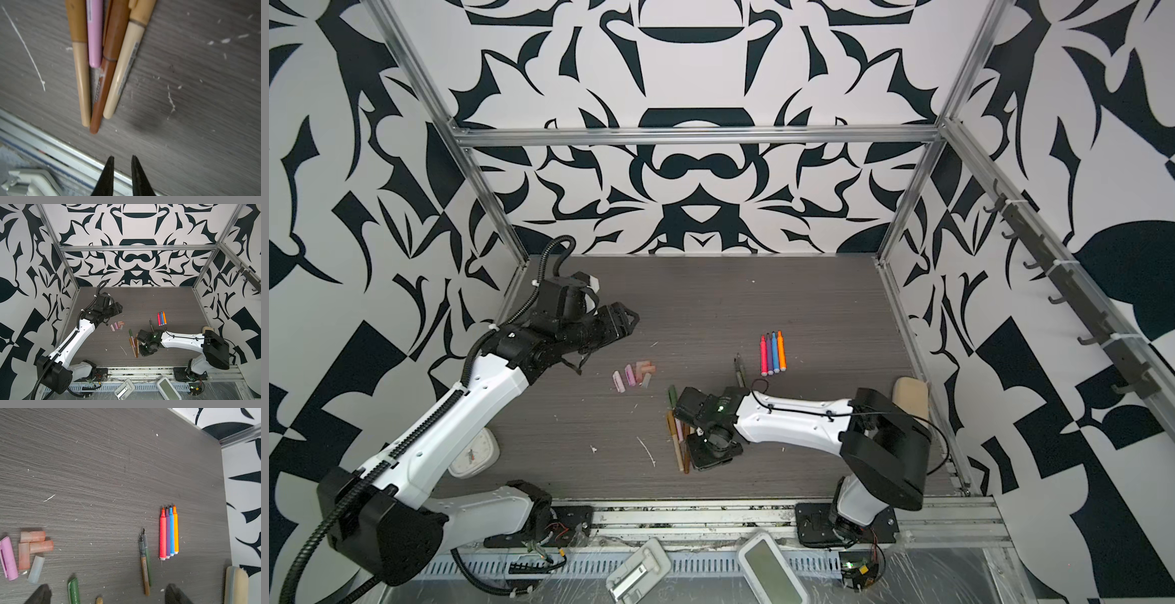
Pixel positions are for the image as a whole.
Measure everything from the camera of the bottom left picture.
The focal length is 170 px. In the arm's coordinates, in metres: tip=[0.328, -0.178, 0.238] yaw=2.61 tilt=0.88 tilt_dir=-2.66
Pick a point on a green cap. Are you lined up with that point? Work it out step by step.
Green cap: pixel (74, 594)
Where the gripper would land, going straight down: (28, 562)
Offset right in the picture ≈ 0.079 m
Offset up in the picture ≈ -0.055 m
Picture right, in the arm's axes = (cos(yaw), sin(yaw)) = (cos(2.61), sin(2.61)) = (-0.862, 0.507)
Picture up, in the arm's axes = (-sin(yaw), cos(yaw)) = (-0.507, -0.862)
Move = offset right · picture right + offset up · picture up = 0.079 · (-0.862, 0.507) + (-0.055) · (-0.507, -0.862) = (-0.040, 0.087) m
New position = tip + move = (0.328, -0.178) + (-0.040, 0.087) = (0.288, -0.091) m
Distance to move = √((-0.040)² + 0.087²) = 0.096 m
Lined up (within 0.02 m)? 0.096 ≥ 0.02, so no
